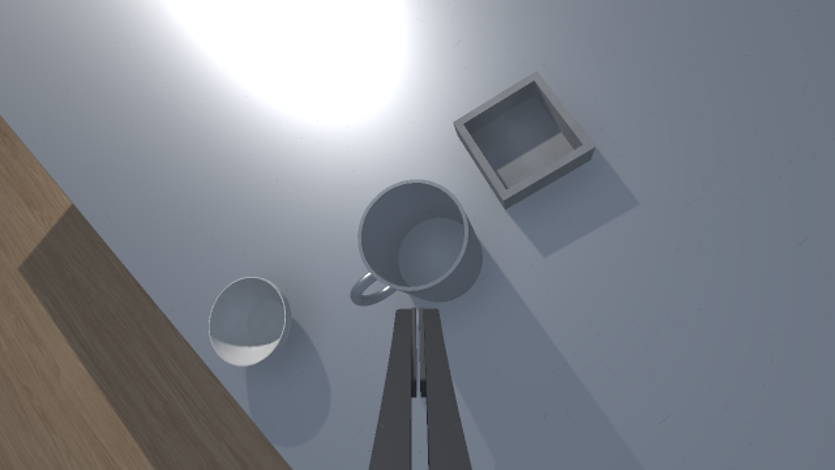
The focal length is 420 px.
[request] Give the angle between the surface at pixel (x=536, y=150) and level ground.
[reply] Approximately 0°.
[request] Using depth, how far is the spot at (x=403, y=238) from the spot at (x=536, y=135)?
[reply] Approximately 17 cm.
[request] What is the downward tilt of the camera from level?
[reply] Approximately 70°.
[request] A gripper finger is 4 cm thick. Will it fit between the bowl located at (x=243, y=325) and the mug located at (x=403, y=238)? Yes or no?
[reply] Yes.
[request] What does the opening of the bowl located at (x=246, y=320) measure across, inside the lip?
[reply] Approximately 9 cm.
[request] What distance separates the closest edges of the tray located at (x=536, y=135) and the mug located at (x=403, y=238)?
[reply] Approximately 4 cm.
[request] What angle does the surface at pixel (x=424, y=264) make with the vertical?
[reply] Approximately 90°.
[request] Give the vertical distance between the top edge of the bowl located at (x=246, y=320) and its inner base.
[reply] Approximately 3 cm.
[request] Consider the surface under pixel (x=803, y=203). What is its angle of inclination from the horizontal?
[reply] Approximately 0°.
